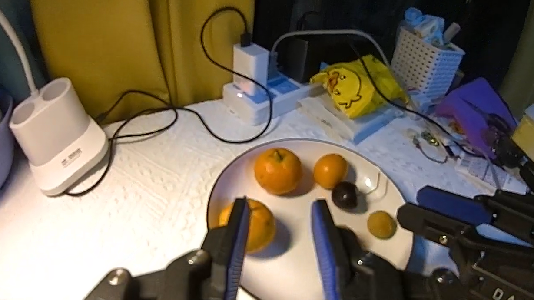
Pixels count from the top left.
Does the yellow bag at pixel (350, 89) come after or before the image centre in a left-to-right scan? after
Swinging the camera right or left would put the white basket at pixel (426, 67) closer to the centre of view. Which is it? right
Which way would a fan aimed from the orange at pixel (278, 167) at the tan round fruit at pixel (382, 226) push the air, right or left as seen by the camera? right
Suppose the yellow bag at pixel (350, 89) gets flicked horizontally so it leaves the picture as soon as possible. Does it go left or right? right
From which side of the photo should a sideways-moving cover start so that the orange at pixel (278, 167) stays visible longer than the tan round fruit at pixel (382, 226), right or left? right
